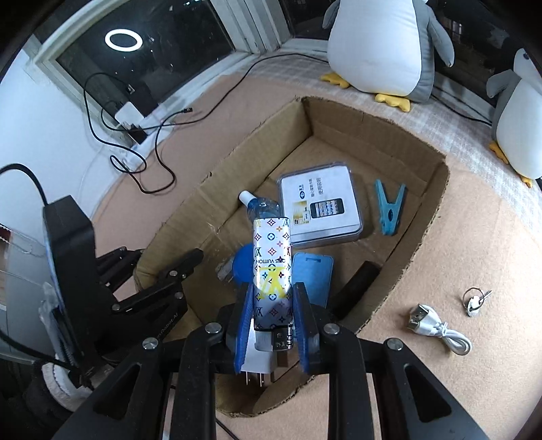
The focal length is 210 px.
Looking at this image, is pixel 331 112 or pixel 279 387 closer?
pixel 279 387

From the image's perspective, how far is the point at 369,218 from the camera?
182mm

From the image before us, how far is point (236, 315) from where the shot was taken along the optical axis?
8.7cm

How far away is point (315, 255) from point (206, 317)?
0.13m

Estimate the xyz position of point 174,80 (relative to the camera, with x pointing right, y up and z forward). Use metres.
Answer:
(-0.240, 0.377, 0.366)

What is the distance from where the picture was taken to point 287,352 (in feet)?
0.53

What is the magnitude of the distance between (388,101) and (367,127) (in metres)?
0.14

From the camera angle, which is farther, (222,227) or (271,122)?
(222,227)

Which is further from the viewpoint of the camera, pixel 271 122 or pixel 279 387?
pixel 271 122

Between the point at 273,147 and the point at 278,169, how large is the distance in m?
0.03

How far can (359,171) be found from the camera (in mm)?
201

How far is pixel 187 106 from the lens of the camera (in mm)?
384

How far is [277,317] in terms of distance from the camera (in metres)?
0.11

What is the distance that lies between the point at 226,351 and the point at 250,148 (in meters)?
0.18

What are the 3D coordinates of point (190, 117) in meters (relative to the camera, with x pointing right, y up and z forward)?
(-0.167, 0.239, 0.354)

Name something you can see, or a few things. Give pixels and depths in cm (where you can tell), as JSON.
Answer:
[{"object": "key ring", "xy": [474, 299]}, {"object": "patterned lighter", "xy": [272, 270], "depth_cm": 11.8}]

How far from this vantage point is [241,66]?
0.40 meters

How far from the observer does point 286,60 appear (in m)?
0.36
